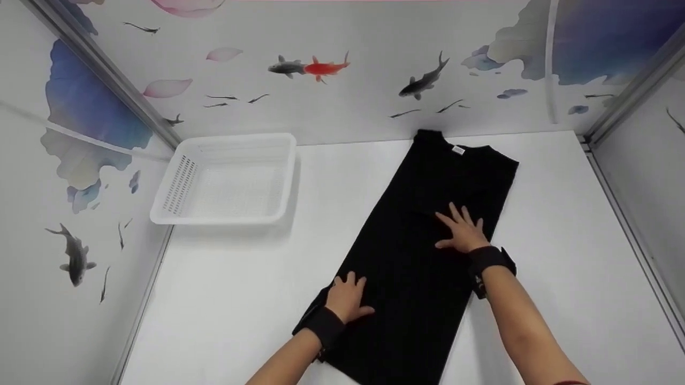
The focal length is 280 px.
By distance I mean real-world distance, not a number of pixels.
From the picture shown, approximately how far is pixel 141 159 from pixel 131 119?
10.4 cm

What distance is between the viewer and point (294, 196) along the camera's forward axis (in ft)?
2.617

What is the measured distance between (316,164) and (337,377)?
20.93 inches

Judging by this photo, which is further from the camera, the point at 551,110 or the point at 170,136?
the point at 170,136

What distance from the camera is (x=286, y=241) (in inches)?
28.63

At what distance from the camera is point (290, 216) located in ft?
2.506

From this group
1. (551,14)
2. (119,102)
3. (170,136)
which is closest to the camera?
(551,14)

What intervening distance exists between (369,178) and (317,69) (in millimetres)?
308

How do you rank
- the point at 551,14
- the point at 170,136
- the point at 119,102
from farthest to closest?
1. the point at 170,136
2. the point at 119,102
3. the point at 551,14

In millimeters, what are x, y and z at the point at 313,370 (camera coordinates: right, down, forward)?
(-49, 363, 578)

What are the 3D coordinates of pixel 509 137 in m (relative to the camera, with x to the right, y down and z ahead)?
(0.484, -0.153, 0.799)

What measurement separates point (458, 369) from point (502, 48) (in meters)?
0.652

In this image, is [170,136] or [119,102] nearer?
[119,102]

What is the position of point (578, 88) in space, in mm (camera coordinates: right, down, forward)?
(572, -245, 674)

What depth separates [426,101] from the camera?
0.730m

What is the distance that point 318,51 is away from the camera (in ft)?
2.081

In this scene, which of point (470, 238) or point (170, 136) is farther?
point (170, 136)

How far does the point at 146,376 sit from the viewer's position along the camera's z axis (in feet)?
1.941

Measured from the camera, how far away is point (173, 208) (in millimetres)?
755

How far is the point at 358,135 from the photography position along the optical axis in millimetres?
822

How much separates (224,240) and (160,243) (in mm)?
222

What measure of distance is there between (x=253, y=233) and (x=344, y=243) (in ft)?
0.822

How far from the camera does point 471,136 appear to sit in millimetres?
812
